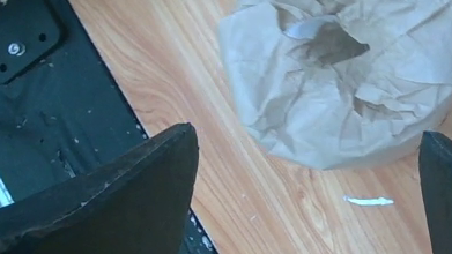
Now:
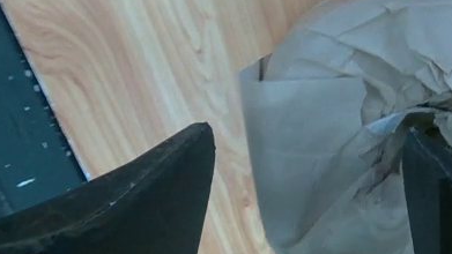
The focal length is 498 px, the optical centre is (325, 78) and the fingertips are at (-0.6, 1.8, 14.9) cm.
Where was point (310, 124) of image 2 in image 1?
[244, 41]
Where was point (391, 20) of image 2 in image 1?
out of view
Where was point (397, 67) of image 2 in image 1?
out of view
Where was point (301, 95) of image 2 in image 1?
[237, 22]
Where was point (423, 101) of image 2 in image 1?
[323, 11]
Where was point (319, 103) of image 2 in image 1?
[250, 25]
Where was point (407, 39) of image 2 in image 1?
out of view
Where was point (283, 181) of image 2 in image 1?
[240, 80]
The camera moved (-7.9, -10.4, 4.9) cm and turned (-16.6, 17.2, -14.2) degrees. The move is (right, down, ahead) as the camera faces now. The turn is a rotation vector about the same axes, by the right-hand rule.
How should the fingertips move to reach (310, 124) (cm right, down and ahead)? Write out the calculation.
Match in image 1: (244, 41)
Lens distortion: small
Without the rotation = (244, 41) rotated by (16.6, -17.2, 14.2) degrees = (99, -167)
Parallax in y = -167 - 124 = -291 px
Pixels from centre = -167 - 78 = -245 px
Depth = (focal length * move down - pixels from centre * move ahead) / parallax = (498 * (-10.4) - (-245) * 4.9) / (-291) = (-5179.2 - (-1200.5)) / (-291) = -3978.7 / (-291) = 13.7 cm
Right of the camera = (x - centre x) * depth / focal length = (310 - 325) * 13.7 / 498 = -0.4 cm
Down from the camera = (y - centre y) * depth / focal length = (124 - 78) * 13.7 / 498 = 1.3 cm
From the fingertips = (right, down, depth) - fingertips = (-0.4, 1.3, 13.7) - (-0.6, 1.8, 14.9) = (0.2, -0.5, -1.2) cm
Between the fingers? maybe
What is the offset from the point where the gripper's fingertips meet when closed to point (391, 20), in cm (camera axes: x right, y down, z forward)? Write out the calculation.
Match in image 1: out of view, so can't triangulate
Estimated depth ~ 13.7 cm
Right of the camera = (x - centre x) * depth / focal length = (391 - 325) * 13.7 / 498 = 1.8 cm
Down from the camera = (y - centre y) * depth / focal length = (20 - 78) * 13.7 / 498 = -1.6 cm
From the fingertips = (right, down, depth) - fingertips = (1.8, -1.6, 13.7) - (-0.6, 1.8, 14.9) = (2.4, -3.4, -1.2) cm
Between the fingers? no
